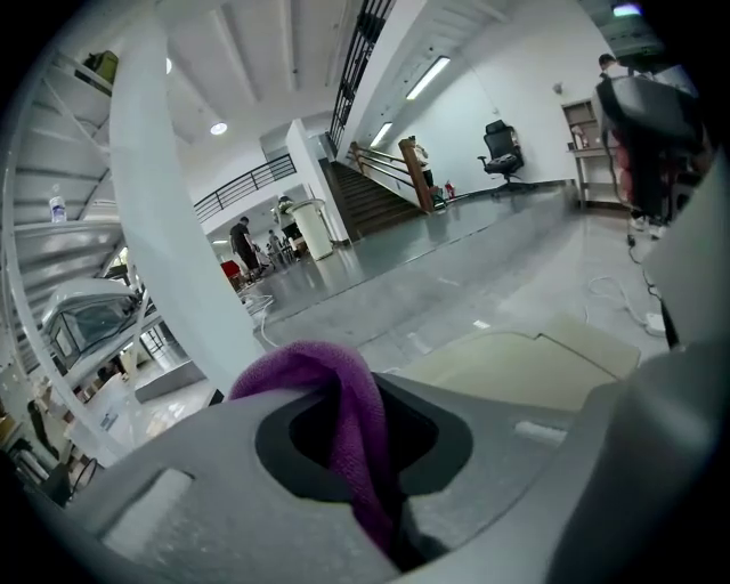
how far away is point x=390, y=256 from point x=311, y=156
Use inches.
86 in or so.

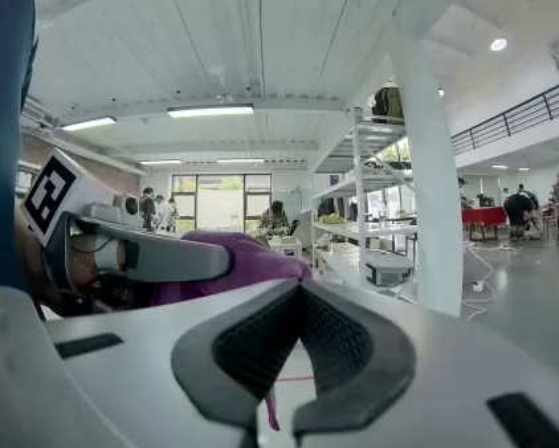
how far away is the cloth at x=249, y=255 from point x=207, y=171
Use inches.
219 in or so.

